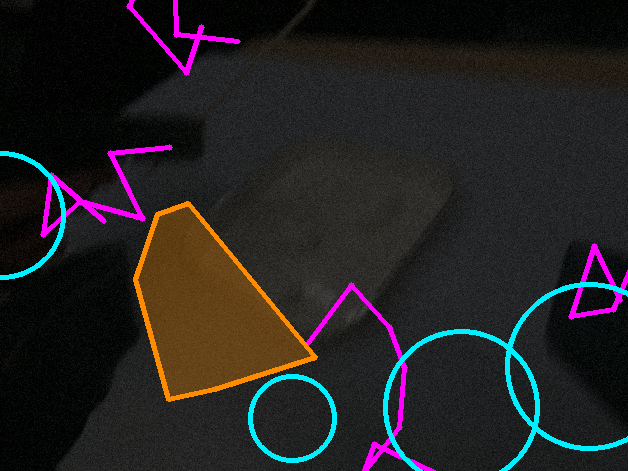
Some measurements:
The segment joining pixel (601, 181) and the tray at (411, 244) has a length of 12.0cm.
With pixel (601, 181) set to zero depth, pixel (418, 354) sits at -4.8cm.
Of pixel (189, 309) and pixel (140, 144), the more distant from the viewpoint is pixel (189, 309).
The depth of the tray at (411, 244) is 26.2cm.
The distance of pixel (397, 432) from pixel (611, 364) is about 13.6cm.
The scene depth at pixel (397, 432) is 19.1cm.
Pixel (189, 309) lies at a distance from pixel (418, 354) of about 14.7cm.
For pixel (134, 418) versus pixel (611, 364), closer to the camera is pixel (611, 364).
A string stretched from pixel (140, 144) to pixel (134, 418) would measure 15.1cm.
